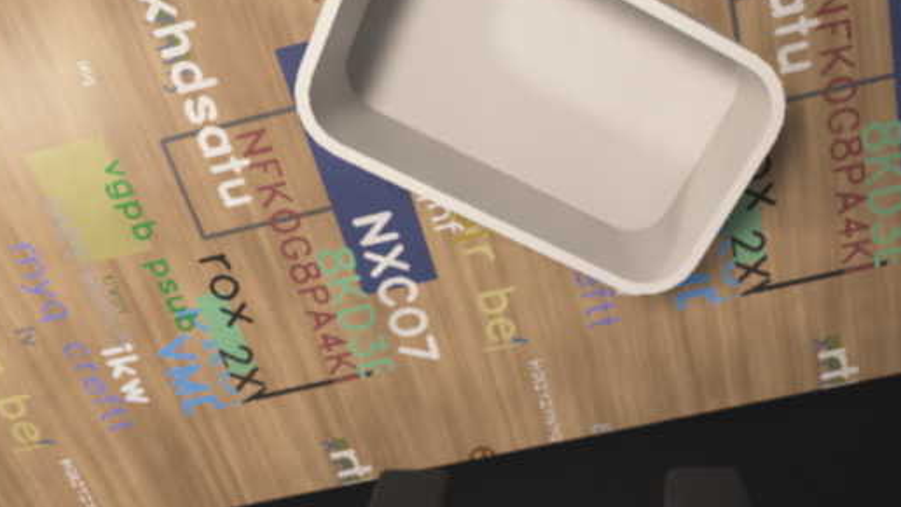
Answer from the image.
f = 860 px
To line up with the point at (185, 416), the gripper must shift left.
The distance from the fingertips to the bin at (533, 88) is 31.1 cm.
